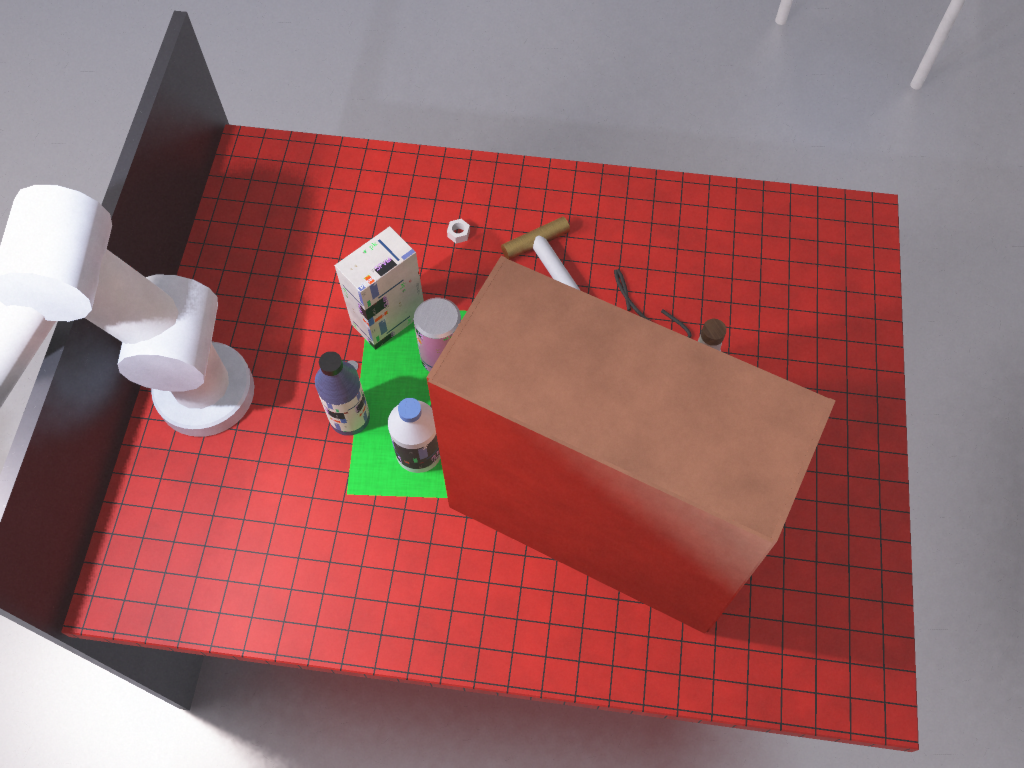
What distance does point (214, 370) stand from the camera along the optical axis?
142.6 centimetres

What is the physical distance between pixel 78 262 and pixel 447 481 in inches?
20.33

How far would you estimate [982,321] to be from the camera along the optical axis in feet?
7.449

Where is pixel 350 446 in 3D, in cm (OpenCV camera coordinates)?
(-23.3, 9.0, 148.3)

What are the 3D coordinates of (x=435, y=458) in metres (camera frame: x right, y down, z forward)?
(-0.108, 0.105, 1.449)

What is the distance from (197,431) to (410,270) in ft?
1.252

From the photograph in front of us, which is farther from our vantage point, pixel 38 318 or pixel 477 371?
pixel 38 318

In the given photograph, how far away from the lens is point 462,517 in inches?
56.52

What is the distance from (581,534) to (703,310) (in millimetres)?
482

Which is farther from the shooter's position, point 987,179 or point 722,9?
point 722,9

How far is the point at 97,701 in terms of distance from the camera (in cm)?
192.0

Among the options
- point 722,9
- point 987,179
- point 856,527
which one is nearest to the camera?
point 856,527

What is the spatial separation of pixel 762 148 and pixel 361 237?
4.058ft

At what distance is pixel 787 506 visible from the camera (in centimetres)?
102.0

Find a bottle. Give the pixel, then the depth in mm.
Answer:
(341, 395), 1377 mm

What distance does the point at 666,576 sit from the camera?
1.242 meters

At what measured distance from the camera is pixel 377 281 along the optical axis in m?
1.411

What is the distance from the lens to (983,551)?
2042 mm
